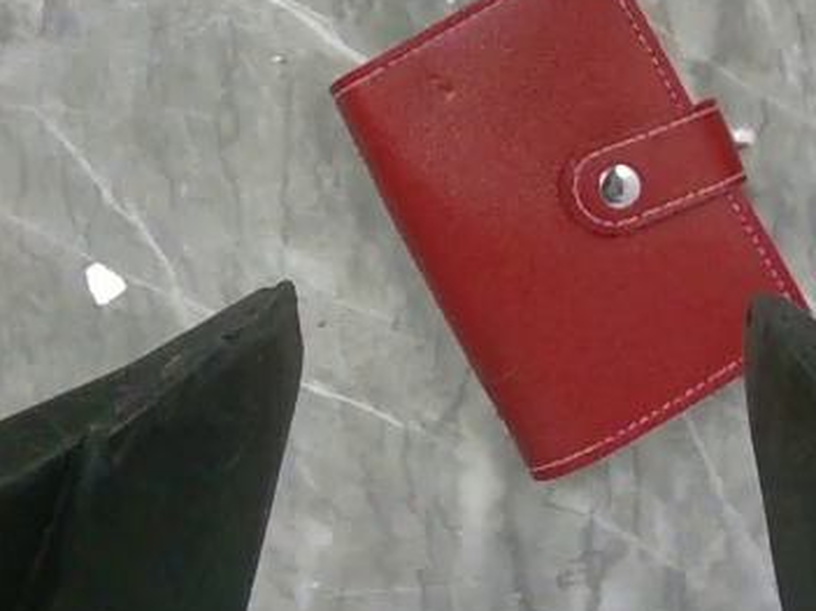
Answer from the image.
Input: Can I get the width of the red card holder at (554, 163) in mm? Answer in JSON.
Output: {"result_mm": 76}
